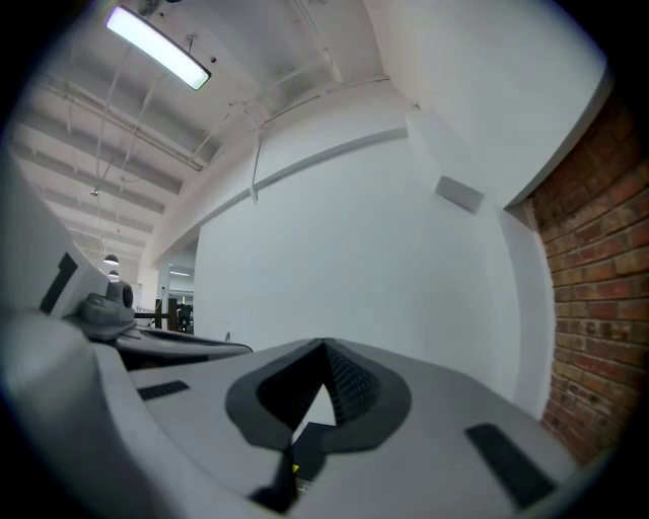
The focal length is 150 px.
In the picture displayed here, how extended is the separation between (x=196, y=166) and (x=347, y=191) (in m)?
2.66

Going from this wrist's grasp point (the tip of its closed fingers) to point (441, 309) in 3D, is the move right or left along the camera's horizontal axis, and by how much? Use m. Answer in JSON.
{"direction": "right", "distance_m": 0.493}

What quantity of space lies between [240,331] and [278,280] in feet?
1.72

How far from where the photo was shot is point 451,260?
1.789 ft

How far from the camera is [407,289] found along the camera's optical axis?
0.61m

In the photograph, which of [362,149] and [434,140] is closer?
[434,140]

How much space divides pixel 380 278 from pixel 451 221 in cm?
42.9

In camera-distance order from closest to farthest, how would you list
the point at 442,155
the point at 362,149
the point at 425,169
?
the point at 442,155
the point at 425,169
the point at 362,149

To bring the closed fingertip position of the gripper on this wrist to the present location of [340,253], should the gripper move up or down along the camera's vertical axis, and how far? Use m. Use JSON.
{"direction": "up", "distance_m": 0.087}

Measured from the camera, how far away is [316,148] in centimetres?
93.7

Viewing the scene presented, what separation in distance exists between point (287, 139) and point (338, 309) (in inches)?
55.80

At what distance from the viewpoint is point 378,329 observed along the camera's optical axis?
623 millimetres

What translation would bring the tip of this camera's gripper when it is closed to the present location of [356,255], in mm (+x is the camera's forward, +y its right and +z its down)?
(632, 164, -75)

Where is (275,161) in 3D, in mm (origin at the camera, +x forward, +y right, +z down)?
(1101, -405, -817)

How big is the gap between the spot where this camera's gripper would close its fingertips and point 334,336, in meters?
0.68

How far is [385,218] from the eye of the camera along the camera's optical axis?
2.329 feet

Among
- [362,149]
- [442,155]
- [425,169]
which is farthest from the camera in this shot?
[362,149]

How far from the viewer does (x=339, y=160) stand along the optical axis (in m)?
0.90

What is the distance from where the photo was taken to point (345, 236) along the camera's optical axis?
2.569 ft

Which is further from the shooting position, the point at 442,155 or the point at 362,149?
the point at 362,149

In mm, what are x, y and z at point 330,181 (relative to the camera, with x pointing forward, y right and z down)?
(896, 36, -494)

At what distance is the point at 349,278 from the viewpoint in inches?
28.79

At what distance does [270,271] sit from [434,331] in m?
0.94

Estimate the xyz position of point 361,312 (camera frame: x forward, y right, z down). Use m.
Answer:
(0.672, 0.171, 0.241)

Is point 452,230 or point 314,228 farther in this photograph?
point 314,228

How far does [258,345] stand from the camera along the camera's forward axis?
89.5 cm

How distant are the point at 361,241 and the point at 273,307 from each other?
0.65 m
